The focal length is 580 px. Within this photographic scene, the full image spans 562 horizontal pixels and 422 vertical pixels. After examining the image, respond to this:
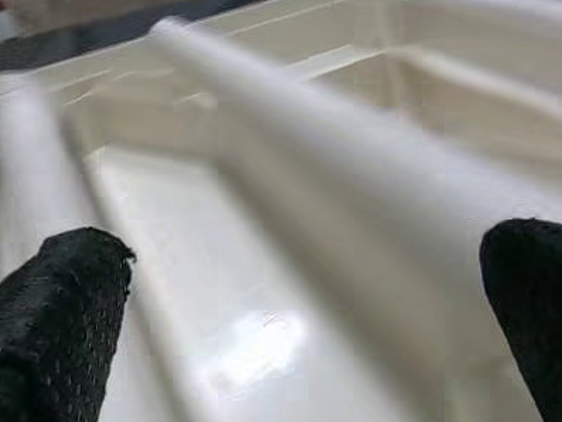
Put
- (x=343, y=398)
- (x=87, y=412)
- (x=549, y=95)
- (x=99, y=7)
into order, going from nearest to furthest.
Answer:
(x=87, y=412), (x=343, y=398), (x=549, y=95), (x=99, y=7)

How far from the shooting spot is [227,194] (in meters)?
0.264

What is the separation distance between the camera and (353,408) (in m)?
0.163

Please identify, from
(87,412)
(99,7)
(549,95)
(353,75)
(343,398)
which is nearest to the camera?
(87,412)

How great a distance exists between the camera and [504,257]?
0.097 metres

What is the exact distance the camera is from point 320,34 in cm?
38.4

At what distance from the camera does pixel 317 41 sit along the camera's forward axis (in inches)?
15.10

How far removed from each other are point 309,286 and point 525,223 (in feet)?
0.386

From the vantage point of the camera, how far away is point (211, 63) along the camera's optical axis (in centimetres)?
29.0

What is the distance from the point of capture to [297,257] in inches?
8.68

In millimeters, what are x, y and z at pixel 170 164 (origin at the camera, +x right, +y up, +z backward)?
(-56, 23, -296)

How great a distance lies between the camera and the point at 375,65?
34.6 centimetres

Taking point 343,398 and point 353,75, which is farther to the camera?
point 353,75

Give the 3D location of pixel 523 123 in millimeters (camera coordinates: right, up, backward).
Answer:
(112, 40, -269)

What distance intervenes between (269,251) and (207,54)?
12.4cm

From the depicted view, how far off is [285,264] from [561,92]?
0.157 metres

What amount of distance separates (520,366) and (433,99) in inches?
9.79

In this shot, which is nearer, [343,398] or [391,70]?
[343,398]

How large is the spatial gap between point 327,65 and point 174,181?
131 mm

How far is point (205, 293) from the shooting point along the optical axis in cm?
21.0

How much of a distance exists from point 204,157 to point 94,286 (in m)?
0.215

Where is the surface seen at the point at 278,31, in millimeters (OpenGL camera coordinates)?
(-1, 116, -376)
